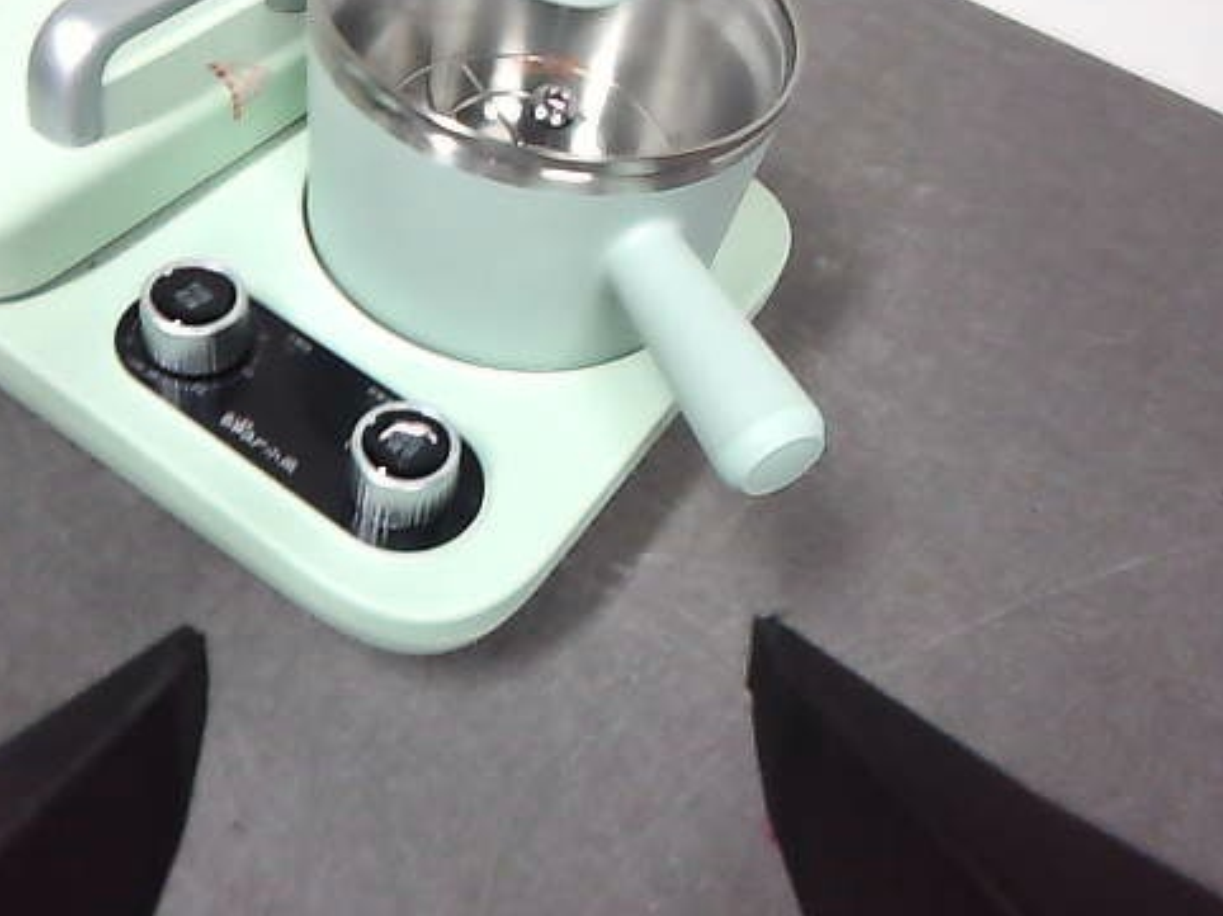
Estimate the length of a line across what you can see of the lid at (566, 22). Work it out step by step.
Physical size ≈ 15.7 cm
Edges: (313, 22), (792, 22)
Size in pixels = 792 − 313 = 479 px
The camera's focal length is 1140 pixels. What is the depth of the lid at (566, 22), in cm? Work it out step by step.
Distance = focal length × physical size ÷ size in pixels = 1140 × 15.7 ÷ 479 = 37.4 cm
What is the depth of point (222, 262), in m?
0.400
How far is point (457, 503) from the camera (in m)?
0.346
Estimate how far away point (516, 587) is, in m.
0.334
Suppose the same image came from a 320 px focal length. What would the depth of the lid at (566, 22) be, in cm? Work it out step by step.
Distance = focal length × physical size ÷ size in pixels = 320 × 15.7 ÷ 479 = 10.5 cm
